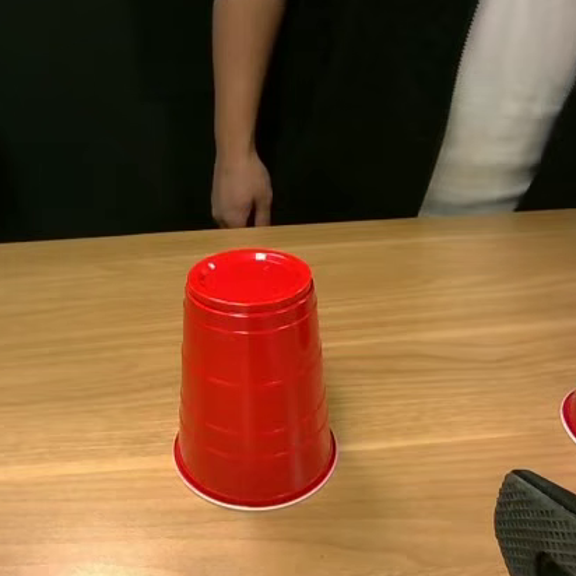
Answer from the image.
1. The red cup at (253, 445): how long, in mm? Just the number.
134
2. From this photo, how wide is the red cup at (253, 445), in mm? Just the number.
67
